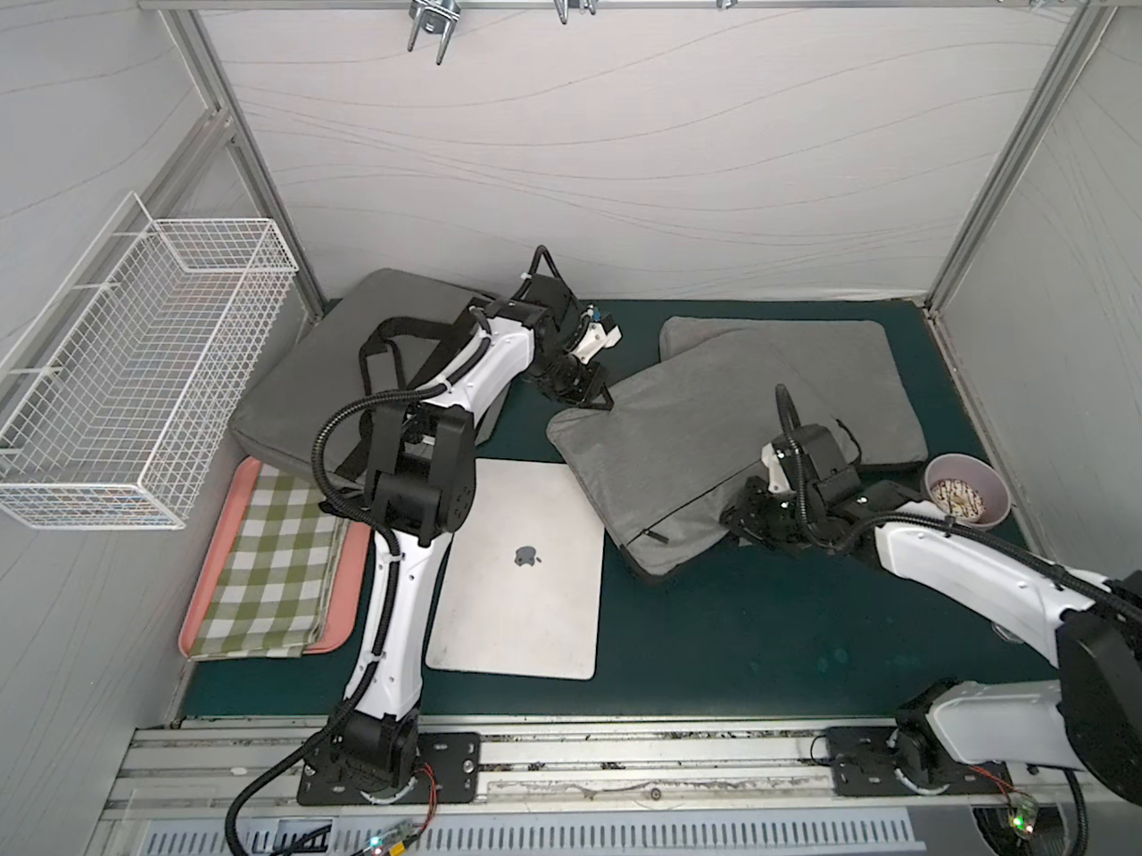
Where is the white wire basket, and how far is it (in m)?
(115, 406), 0.697 m
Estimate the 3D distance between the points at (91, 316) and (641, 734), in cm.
77.1
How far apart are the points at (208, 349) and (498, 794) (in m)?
0.582
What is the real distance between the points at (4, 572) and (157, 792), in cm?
32.6
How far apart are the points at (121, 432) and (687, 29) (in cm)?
82.5
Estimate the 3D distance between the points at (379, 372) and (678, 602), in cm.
58.5
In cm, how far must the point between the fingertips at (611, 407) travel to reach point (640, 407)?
4.4
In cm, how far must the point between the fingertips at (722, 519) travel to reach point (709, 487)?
4.5
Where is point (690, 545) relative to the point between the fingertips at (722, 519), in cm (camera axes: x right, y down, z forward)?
-4.8, 2.6, -3.1
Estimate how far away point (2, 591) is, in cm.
60.1
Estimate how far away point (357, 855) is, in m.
0.688
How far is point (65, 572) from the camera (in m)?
0.685
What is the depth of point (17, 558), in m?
0.627
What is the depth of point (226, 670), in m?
0.827
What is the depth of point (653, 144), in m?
1.002
